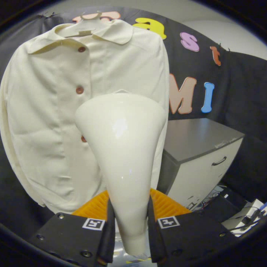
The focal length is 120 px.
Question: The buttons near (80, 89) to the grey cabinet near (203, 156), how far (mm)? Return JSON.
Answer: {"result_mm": 369}

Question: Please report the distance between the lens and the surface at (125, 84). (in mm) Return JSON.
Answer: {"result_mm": 216}

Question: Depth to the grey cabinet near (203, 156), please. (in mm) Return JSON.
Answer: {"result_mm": 316}

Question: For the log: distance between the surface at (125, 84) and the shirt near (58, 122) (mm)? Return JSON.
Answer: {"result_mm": 152}

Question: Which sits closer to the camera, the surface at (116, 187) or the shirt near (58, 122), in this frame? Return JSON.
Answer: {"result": "surface at (116, 187)"}

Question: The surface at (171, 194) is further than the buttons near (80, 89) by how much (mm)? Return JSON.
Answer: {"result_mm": 171}

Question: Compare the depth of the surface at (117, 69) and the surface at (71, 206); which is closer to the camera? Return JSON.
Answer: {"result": "surface at (117, 69)"}

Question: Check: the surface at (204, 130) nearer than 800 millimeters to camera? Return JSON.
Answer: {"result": true}

